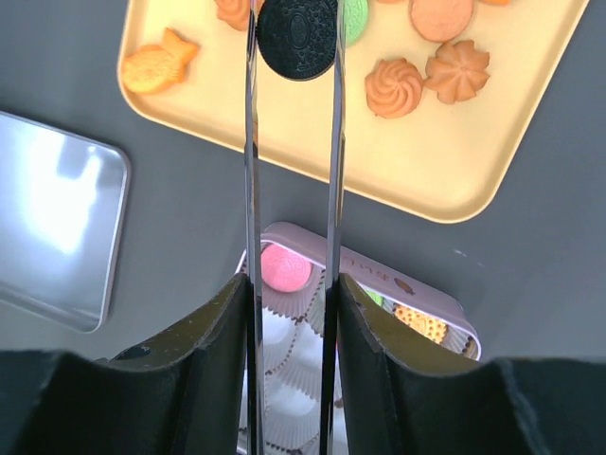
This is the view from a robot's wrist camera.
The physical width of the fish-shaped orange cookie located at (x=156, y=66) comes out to four centimetres.
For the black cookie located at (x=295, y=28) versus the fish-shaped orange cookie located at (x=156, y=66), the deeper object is the fish-shaped orange cookie.
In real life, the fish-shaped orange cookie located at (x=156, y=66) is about six centimetres long.
